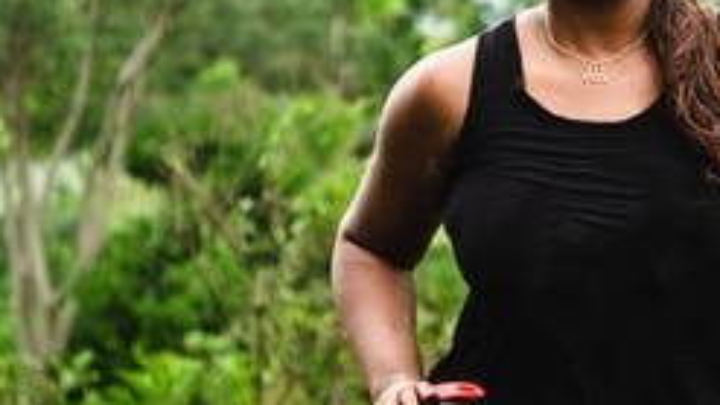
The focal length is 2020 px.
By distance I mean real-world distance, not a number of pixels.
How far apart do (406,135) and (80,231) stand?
725 inches

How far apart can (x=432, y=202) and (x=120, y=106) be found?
1847cm

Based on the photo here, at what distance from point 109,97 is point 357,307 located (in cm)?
1905

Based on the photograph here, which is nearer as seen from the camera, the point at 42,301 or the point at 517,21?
the point at 517,21

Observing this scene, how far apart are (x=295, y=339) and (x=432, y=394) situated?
537cm

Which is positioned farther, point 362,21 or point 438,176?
point 362,21

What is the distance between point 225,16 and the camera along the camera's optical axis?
2196cm

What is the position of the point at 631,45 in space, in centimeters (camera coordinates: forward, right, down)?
(271, 36, -21)

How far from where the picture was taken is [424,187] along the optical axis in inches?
110

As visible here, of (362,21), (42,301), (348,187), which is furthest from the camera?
(362,21)

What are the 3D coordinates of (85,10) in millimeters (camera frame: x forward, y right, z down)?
(20547, -2711, -1915)

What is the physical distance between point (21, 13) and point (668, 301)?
17.5 metres

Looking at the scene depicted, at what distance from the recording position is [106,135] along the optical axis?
822 inches

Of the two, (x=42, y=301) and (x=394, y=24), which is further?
(x=394, y=24)

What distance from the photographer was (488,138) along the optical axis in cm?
265

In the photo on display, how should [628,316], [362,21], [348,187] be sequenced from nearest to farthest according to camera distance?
[628,316], [348,187], [362,21]

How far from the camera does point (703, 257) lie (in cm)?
256

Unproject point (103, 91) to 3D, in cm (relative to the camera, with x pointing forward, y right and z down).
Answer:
(2210, -273, -119)

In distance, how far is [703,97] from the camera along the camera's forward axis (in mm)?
2604

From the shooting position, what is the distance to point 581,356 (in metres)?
2.56

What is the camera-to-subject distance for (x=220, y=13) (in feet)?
71.8

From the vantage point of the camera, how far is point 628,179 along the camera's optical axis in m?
2.54

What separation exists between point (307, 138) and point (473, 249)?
23.2 ft
